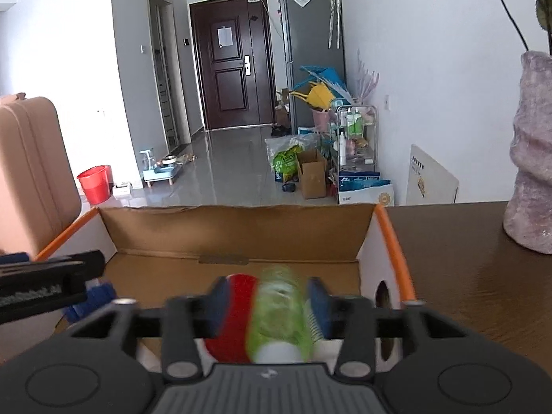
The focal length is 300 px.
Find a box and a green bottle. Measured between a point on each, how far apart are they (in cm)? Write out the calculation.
Box: at (311, 165), depth ≈ 199.2 cm
Green bottle: at (279, 332), depth ≈ 10.7 cm
Gap in the image plane ≈ 47.4 cm
Depth gap = 199.2 − 10.7 = 188.5 cm
Total distance = √(gap in the image plane² + depth gap²) = √(47.4² + 188.5²) = 194.4 cm
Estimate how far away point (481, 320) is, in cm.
20.1
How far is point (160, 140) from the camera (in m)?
3.051
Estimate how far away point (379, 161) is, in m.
1.707
